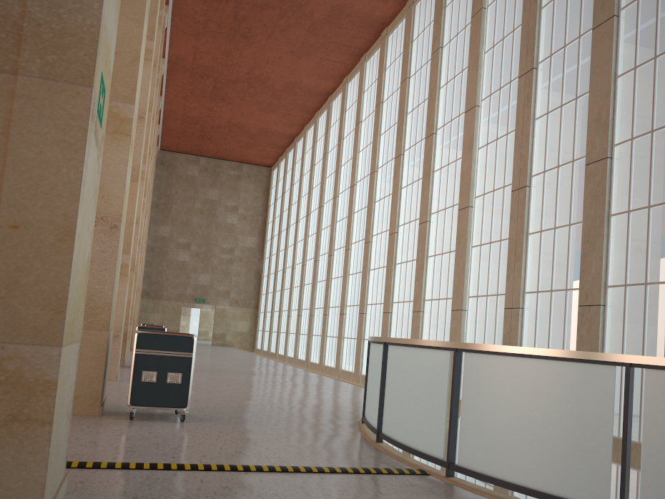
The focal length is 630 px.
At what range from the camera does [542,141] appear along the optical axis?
18.0m

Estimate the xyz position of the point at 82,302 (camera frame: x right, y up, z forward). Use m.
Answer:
(-2.38, -0.51, 6.04)

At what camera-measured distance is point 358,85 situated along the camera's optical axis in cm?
3589

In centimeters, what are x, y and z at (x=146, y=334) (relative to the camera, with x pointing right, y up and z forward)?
(-321, -147, 1091)

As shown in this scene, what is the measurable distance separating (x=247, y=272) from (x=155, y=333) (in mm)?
48884

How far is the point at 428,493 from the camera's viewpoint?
23.4 feet

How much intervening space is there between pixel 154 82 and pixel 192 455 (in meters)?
19.8

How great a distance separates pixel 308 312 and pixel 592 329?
27.9m

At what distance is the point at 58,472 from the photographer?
5529mm

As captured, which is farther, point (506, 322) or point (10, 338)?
point (506, 322)

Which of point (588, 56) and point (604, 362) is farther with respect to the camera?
point (588, 56)

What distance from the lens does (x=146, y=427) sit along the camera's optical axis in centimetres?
1014

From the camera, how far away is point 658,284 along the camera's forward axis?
13122 millimetres

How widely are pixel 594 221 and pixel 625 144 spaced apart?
1877 mm

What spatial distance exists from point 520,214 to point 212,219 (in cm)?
4414

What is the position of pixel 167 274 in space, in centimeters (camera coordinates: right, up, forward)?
(-1494, -232, 5748)

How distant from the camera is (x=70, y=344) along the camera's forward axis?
17.7 feet

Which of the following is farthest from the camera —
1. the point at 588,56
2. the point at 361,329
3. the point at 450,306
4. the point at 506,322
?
the point at 361,329

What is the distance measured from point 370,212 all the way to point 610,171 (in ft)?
55.3

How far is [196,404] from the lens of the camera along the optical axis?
13.5m

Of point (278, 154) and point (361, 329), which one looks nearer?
point (361, 329)

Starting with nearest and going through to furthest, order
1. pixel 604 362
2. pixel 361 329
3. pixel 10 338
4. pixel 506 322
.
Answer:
1. pixel 10 338
2. pixel 604 362
3. pixel 506 322
4. pixel 361 329

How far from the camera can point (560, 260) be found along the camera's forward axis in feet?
53.8
